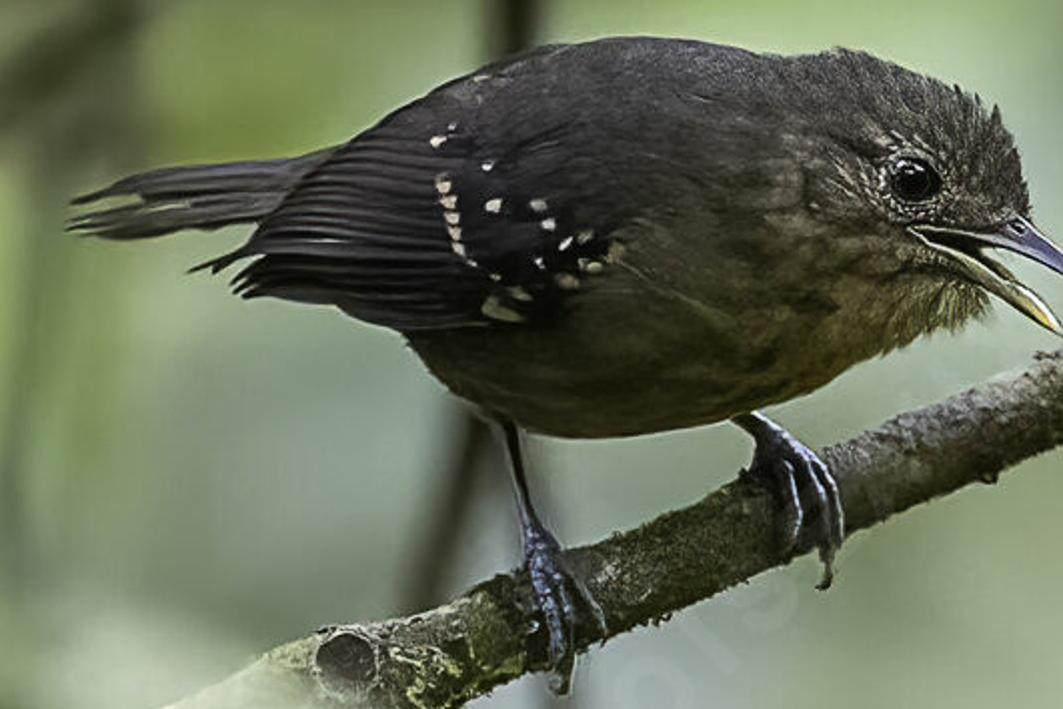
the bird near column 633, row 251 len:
12.7 centimetres
